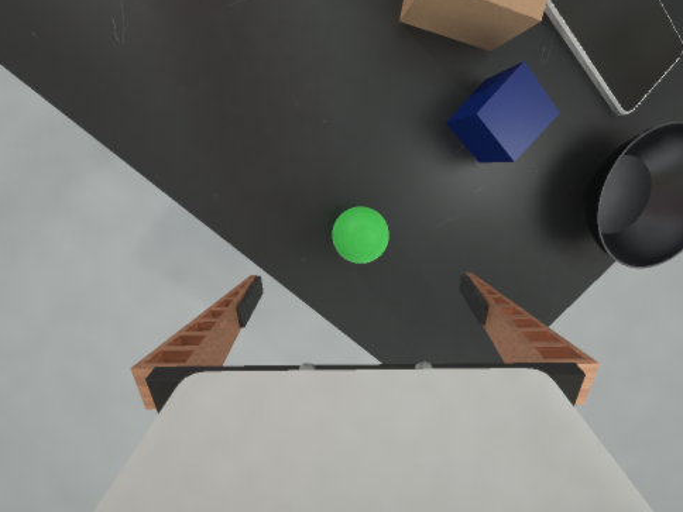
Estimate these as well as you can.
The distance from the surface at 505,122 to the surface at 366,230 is 4.7 inches.
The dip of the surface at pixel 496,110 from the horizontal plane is 0 degrees.
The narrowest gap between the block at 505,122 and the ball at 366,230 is 3.5 inches.
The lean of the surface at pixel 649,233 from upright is 37 degrees.
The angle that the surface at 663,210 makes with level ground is 51 degrees.
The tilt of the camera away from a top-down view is 17 degrees.
